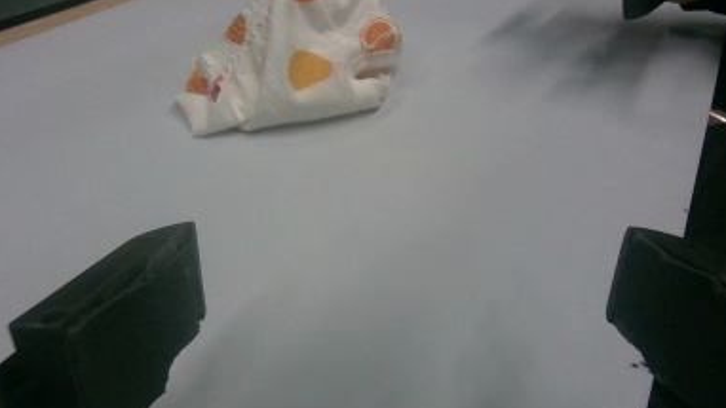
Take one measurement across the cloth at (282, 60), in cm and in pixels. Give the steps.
Real size ≈ 13.3 cm
Edge pixels: (195, 69), (397, 49)
Size in the image = √((397 - 195)² + (69 - 49)²) = 203 px
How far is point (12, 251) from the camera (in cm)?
19.4
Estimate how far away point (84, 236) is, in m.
0.199
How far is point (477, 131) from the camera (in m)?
0.255
